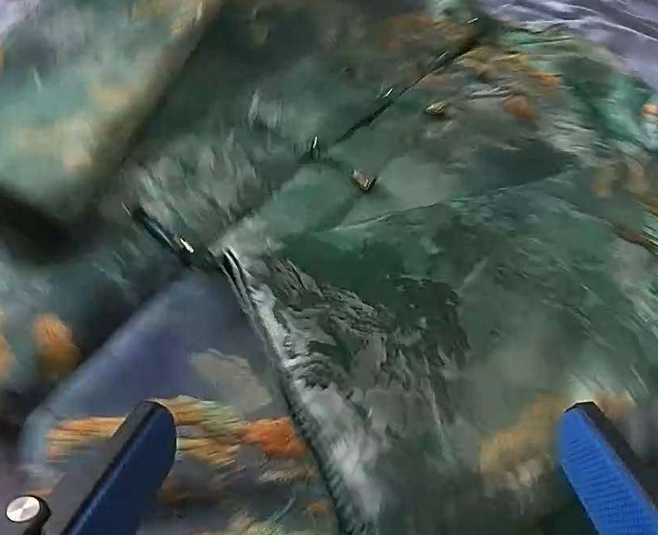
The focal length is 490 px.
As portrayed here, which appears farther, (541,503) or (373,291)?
(373,291)

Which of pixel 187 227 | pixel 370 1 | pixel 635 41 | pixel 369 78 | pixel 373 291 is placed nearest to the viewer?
pixel 373 291

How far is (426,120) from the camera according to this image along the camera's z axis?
31.5cm

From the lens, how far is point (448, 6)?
1.419 feet

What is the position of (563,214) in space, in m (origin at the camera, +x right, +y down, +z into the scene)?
(0.118, -0.027, 0.230)

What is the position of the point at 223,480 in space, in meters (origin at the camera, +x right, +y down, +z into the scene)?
(-0.036, 0.071, 0.153)

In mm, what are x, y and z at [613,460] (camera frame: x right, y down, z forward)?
(56, 39, 81)

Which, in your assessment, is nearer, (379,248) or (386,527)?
(386,527)

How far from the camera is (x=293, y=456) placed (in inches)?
6.43

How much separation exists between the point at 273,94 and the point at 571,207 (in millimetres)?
192

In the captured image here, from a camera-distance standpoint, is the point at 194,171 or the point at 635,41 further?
the point at 635,41

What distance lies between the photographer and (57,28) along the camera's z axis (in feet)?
0.91

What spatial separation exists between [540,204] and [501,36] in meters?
0.29

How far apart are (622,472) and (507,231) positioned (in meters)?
0.15

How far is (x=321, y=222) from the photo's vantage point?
0.24 metres

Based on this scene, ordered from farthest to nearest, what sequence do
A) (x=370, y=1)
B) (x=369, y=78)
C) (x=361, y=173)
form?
(x=370, y=1) → (x=369, y=78) → (x=361, y=173)

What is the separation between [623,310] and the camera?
18.9cm

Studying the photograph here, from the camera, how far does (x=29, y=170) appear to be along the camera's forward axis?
21.3 centimetres

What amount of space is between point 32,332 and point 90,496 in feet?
0.42

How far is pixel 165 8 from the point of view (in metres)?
0.30

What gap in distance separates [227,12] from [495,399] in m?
0.34

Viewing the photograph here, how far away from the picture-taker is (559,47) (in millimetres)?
414

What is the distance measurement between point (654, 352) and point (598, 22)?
2.093 ft
